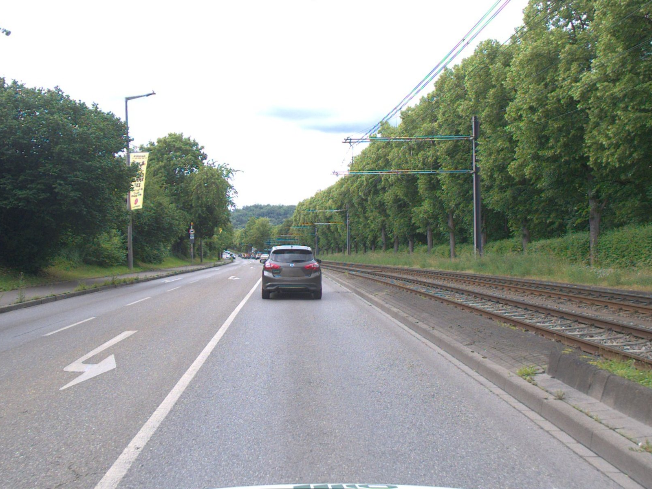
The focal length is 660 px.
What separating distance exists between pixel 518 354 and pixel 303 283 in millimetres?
10770

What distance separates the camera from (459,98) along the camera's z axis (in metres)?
44.3

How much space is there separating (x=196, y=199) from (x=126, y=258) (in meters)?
35.4

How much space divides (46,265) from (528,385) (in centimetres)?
2592

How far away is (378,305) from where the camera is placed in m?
16.9

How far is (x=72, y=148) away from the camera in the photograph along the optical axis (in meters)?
26.6

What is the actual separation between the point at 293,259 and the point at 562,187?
59.3 ft

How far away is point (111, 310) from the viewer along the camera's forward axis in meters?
16.1

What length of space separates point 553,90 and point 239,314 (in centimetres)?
2058

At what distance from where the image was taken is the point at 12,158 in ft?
82.0

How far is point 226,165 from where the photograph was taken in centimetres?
7777

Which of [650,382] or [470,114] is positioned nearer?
[650,382]

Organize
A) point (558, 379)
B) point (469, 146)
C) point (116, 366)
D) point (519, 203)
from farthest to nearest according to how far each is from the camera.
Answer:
1. point (469, 146)
2. point (519, 203)
3. point (116, 366)
4. point (558, 379)

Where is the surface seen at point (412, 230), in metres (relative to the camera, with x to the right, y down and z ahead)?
(8.88, -1.40, 67.59)

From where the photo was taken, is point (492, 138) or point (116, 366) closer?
point (116, 366)

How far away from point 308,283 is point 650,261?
1429cm

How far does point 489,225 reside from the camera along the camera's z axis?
1823 inches

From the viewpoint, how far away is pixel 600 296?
1884 centimetres

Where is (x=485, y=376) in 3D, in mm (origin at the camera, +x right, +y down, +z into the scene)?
(1861, 1467, 7737)

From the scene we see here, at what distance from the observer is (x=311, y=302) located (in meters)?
17.6

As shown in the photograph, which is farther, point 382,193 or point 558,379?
point 382,193

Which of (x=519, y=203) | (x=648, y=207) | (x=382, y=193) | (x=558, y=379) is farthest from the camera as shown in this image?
(x=382, y=193)

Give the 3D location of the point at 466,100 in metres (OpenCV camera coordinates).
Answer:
(8.12, -7.93, 38.28)
